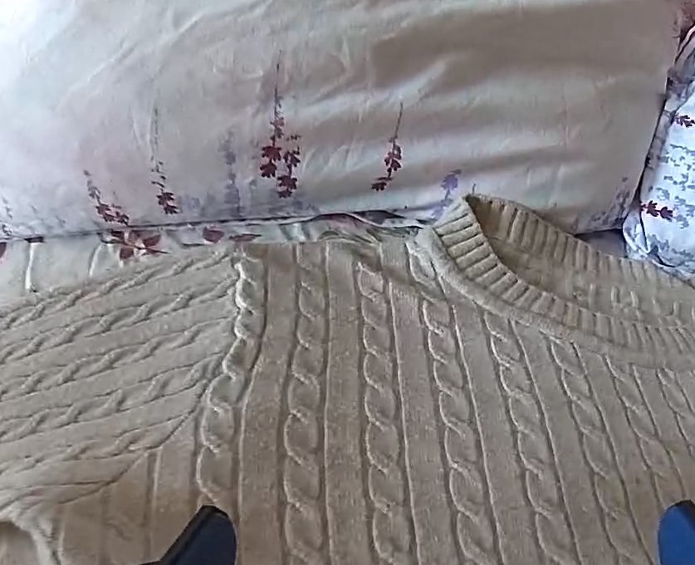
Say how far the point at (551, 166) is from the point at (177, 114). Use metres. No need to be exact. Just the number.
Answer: 0.20
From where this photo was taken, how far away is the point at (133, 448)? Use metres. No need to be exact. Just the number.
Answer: 0.17
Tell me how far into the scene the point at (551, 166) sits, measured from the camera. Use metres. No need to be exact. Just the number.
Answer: 0.27
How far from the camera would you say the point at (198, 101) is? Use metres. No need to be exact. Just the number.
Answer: 0.23
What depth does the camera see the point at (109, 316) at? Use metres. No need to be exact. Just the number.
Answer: 0.23
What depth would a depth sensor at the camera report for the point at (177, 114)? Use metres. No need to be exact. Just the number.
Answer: 0.23
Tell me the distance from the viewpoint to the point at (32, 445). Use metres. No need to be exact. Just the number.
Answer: 0.18
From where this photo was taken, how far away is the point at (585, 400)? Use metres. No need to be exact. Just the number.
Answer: 0.20
